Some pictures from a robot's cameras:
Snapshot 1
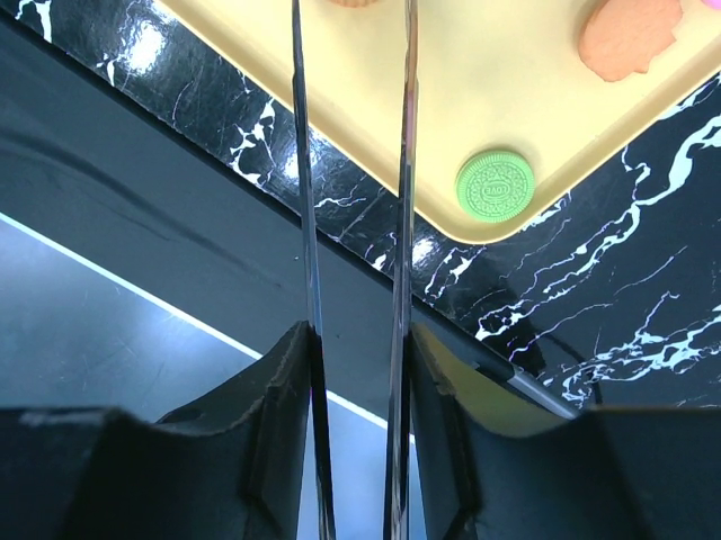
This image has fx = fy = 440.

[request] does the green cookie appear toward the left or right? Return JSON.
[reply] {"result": "right"}
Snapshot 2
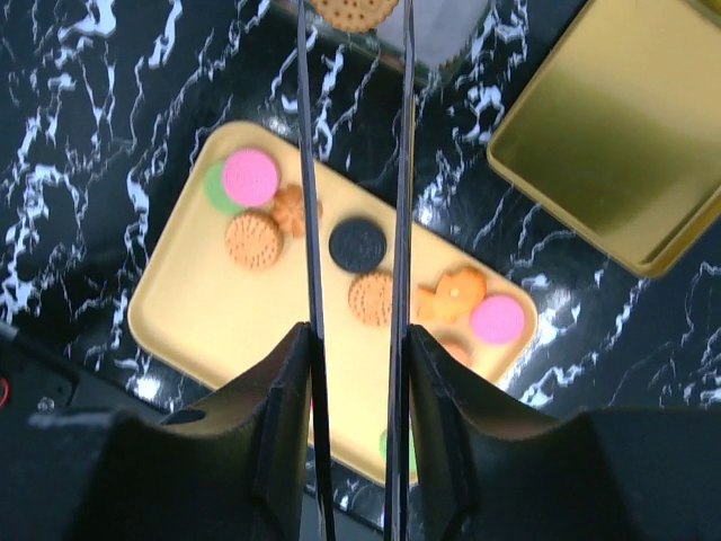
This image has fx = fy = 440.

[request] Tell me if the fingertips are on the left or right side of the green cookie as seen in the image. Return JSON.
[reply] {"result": "right"}
